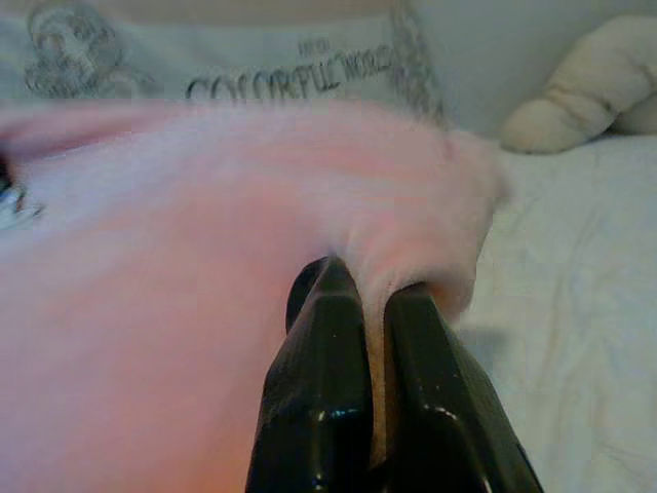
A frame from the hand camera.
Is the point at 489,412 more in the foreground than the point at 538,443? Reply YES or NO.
YES
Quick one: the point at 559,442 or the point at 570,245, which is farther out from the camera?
The point at 570,245
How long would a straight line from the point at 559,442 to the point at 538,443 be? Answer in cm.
Approximately 1.7 cm
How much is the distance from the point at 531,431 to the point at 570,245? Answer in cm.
Approximately 35.6 cm
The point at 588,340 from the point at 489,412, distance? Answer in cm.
Approximately 46.1 cm
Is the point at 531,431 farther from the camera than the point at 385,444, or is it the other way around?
The point at 531,431
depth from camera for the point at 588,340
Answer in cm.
Approximately 43.9 cm
